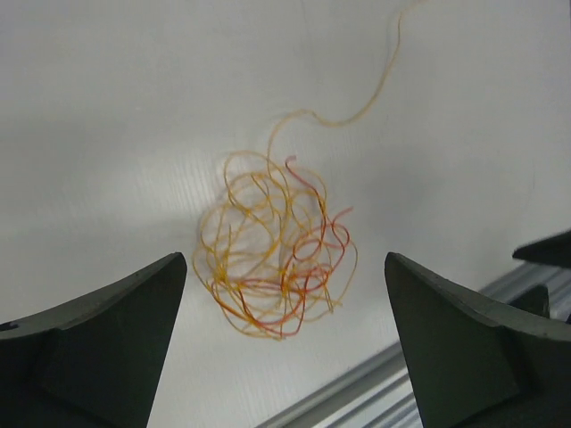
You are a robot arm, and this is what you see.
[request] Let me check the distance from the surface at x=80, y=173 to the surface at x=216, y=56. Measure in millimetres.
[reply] 144
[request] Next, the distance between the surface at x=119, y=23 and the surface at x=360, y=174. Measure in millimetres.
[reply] 254
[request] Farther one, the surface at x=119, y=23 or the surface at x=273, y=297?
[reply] surface at x=273, y=297
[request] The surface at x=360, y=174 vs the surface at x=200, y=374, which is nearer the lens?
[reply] surface at x=200, y=374
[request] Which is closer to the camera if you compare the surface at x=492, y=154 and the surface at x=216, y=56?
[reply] surface at x=216, y=56
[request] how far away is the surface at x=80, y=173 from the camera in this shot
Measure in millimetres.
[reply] 258
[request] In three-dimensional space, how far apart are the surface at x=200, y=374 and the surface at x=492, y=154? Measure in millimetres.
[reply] 466
